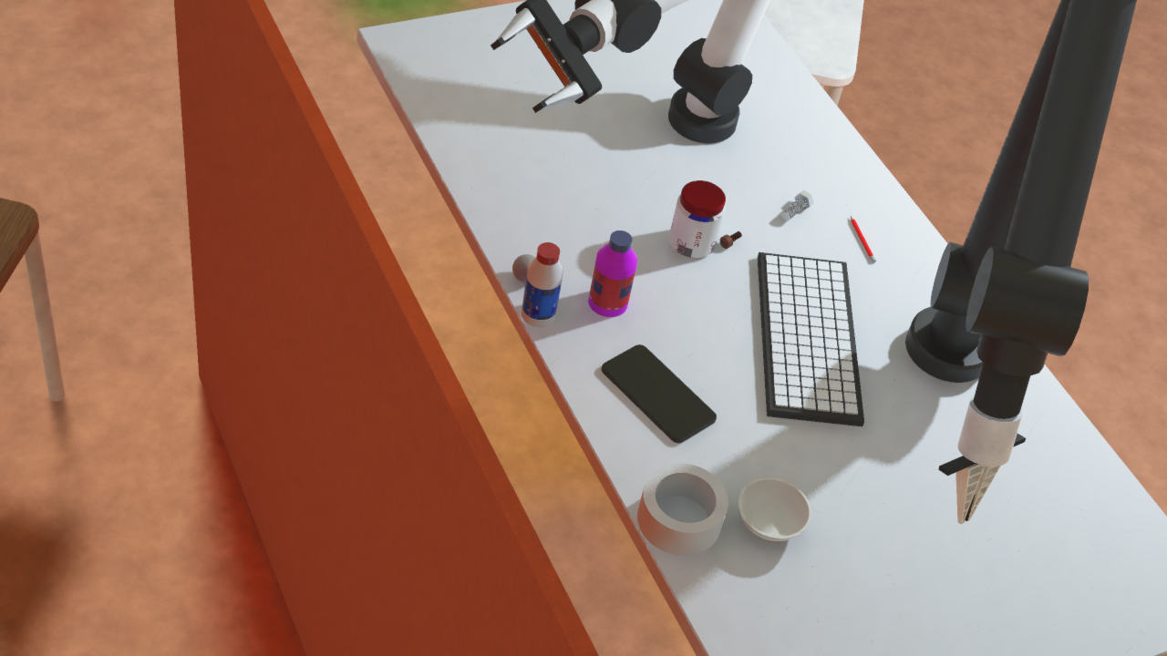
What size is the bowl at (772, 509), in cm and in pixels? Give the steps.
True size ≈ 8.9 cm
Opposite edges: (739, 509), (810, 509)
Apparent size = 810 - 739 = 71 px
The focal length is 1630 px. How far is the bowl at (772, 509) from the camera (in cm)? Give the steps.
Distance = focal length × true size / apparent size = 1630 × 8.9 / 71 = 204.3 cm
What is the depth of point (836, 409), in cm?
216.4
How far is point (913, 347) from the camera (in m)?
2.253
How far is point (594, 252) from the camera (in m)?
2.329
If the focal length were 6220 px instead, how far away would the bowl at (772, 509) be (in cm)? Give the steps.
Distance = focal length × true size / apparent size = 6220 × 8.9 / 71 = 779.7 cm
